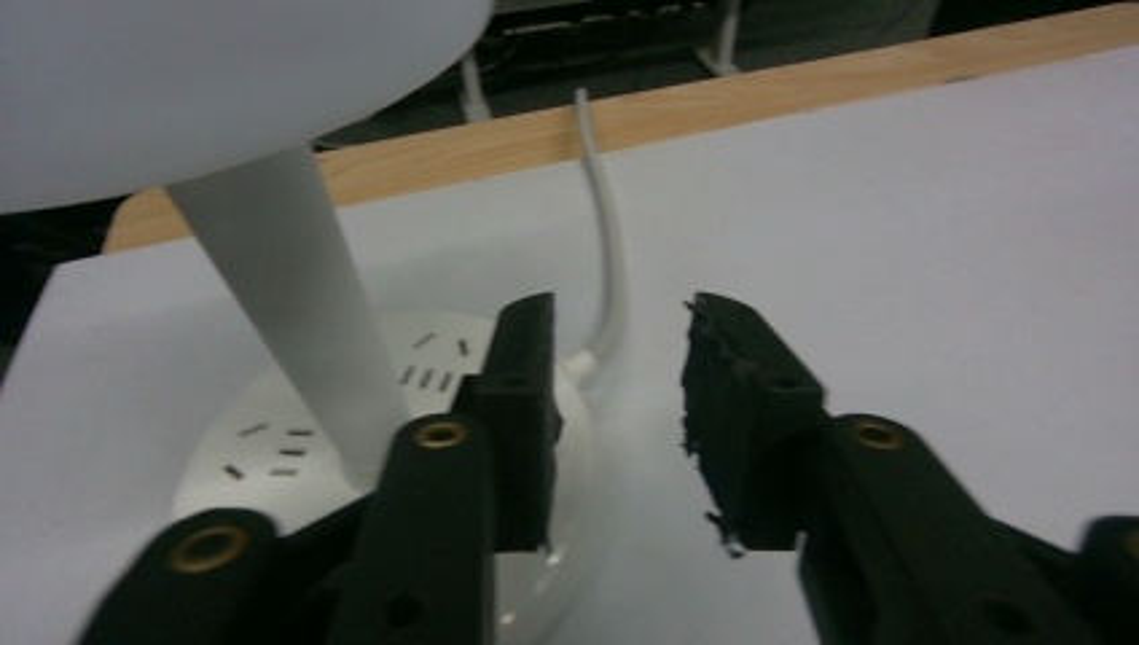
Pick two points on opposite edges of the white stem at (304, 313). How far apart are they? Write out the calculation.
Real size ≈ 2.2 cm
Edge pixels: (263, 340), (359, 279)
Size in the image = √((359 - 263)² + (340 - 279)²) = 114 px
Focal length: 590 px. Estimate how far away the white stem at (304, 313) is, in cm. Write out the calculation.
Depth = focal length · real size / size in the image = 590 · 2.2 / 114 = 11.4 cm
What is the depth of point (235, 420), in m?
0.174
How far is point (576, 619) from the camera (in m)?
0.161
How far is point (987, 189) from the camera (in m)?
0.288
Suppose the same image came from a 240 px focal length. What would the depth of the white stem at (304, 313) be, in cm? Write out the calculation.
Depth = focal length · real size / size in the image = 240 · 2.2 / 114 = 4.6 cm
